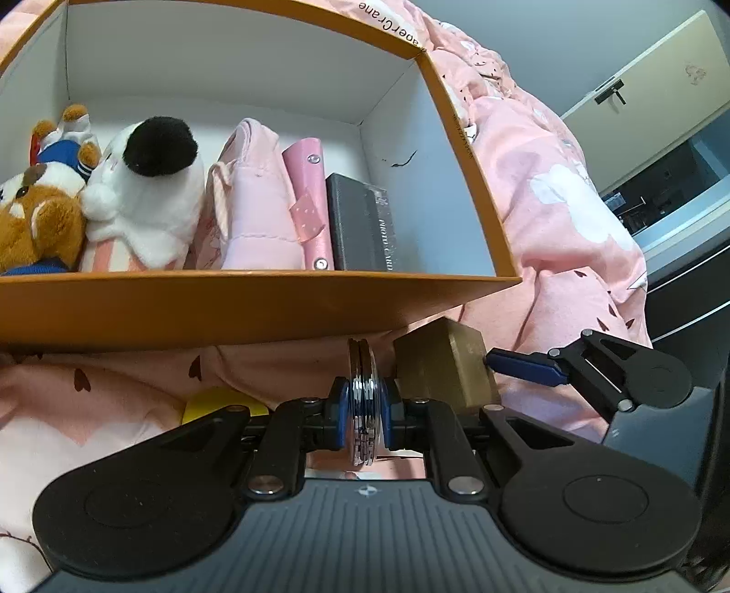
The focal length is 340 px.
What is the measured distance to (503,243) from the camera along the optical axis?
20.3cm

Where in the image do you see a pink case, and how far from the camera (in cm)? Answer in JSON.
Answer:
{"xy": [306, 196], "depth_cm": 15.8}

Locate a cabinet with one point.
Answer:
[648, 101]

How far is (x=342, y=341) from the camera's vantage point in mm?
237

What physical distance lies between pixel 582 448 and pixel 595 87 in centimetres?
243.1

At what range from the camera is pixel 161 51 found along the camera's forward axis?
158 millimetres

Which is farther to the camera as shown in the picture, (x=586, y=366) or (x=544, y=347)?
(x=544, y=347)

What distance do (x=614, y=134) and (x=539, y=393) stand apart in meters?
2.546

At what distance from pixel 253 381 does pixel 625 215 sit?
13.234ft

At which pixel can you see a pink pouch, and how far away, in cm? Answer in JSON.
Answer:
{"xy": [256, 201], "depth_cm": 14.1}

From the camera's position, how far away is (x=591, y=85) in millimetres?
1446

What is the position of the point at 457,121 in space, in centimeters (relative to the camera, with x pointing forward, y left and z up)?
(22.0, -6.6, 13.8)

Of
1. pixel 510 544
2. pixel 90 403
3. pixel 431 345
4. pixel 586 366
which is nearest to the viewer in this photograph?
pixel 510 544

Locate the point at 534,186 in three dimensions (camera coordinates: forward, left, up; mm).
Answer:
(342, -193, 138)

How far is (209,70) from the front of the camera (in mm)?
195

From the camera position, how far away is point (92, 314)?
9.5 centimetres

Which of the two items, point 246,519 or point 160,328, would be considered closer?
point 246,519

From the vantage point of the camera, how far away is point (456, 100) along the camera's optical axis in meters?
0.436

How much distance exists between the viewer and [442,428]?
8.4 centimetres

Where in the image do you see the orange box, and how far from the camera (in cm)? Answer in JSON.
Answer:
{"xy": [256, 304], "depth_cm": 13.0}

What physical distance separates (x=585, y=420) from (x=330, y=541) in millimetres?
215

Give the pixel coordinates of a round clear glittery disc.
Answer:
(363,402)
